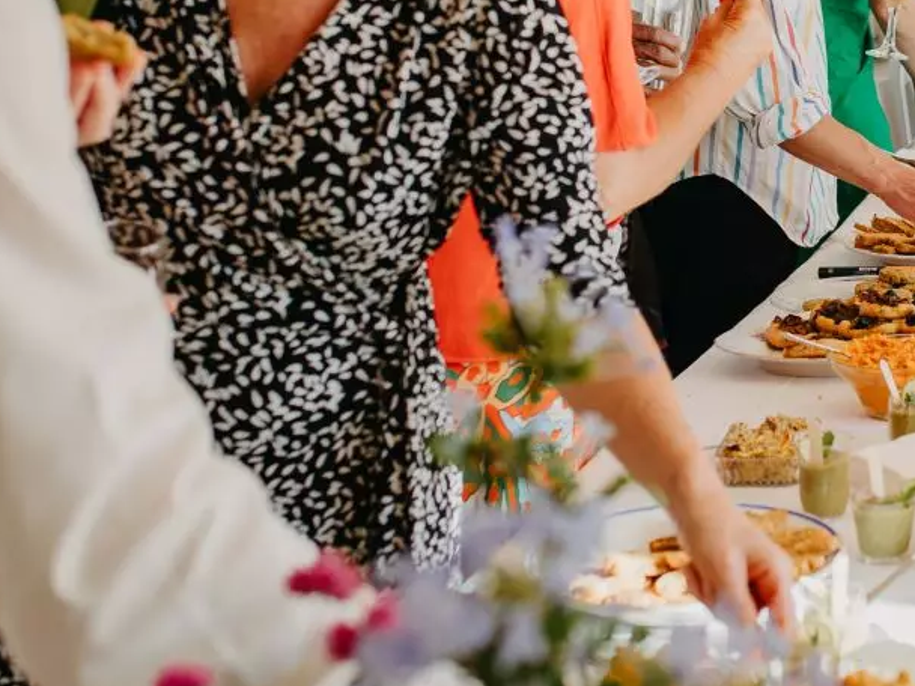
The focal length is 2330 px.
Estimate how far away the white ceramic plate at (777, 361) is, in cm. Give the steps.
Opposite edges: (715, 346), (833, 376)
Physical span ≈ 14.1 cm
Span in pixels = √((833 − 715)² + (376 − 346)²) = 122 px
Distance from the camera = focal length × physical span ÷ span in pixels = 2330 × 14.1 ÷ 122 = 269.3 cm
